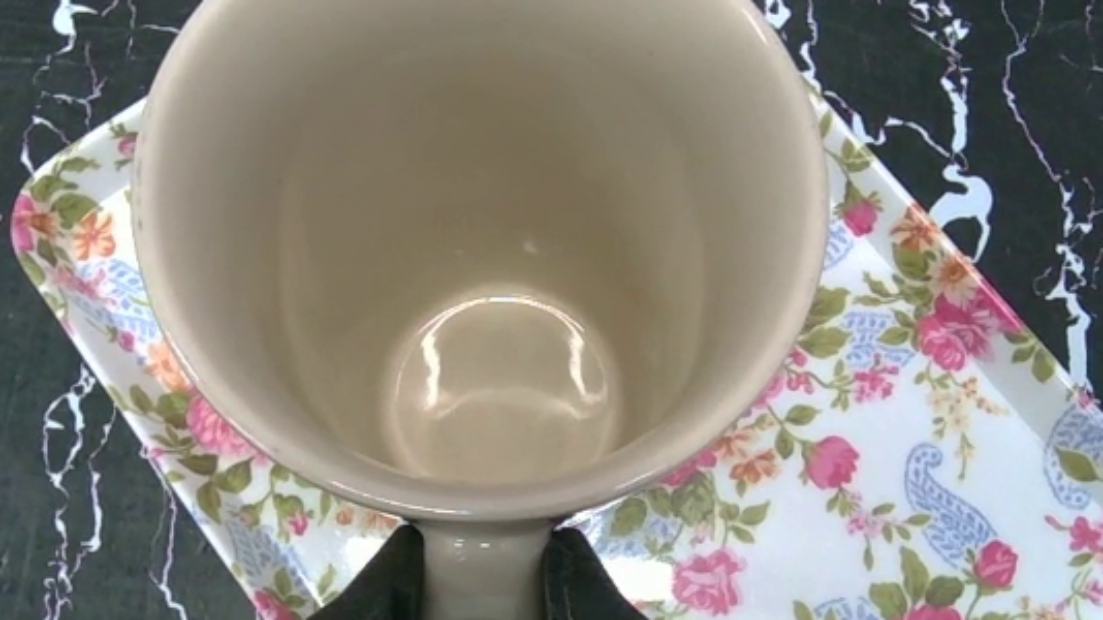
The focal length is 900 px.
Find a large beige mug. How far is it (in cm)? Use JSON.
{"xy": [480, 178], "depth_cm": 15.8}
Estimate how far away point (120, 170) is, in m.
0.261
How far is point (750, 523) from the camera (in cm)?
25.0
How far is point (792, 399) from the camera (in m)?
0.257
